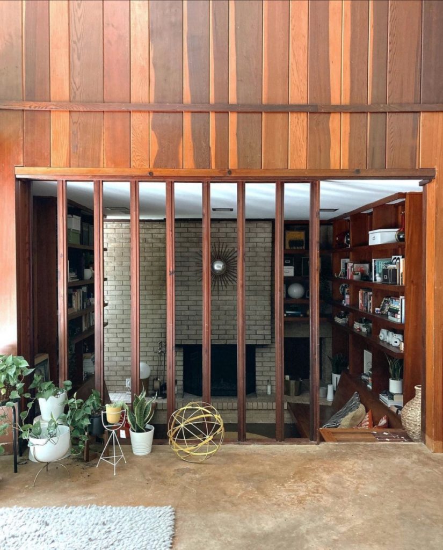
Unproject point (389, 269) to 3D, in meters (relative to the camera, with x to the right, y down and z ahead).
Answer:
(1.60, -0.05, 4.08)

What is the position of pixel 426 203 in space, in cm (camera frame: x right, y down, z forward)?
(142, -50, 296)

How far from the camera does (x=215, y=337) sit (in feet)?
20.3

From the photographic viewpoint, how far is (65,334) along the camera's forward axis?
2.90 m

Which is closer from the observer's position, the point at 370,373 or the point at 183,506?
the point at 183,506

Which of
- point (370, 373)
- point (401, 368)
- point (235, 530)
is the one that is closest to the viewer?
point (235, 530)

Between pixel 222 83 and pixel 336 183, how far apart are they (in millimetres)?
1079

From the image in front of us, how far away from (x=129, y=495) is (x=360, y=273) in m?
3.74

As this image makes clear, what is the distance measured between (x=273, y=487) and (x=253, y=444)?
0.56 m

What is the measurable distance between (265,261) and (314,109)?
137 inches

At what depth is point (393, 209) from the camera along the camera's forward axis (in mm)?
4336

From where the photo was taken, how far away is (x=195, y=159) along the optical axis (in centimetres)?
285

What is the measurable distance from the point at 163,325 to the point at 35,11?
166 inches

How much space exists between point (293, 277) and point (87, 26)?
4315 millimetres

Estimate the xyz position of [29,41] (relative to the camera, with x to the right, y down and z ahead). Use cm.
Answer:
(-125, -152, 278)

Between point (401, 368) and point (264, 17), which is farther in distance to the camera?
point (401, 368)

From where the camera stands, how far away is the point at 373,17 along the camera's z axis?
282 cm

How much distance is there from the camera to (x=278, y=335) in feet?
9.87

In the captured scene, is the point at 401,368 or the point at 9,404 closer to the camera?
the point at 9,404

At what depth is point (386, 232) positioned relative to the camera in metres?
4.19

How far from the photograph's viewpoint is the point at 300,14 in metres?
2.81

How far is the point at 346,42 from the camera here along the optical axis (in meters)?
2.82

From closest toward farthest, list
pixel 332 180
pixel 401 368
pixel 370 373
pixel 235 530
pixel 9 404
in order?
pixel 235 530 < pixel 9 404 < pixel 332 180 < pixel 401 368 < pixel 370 373
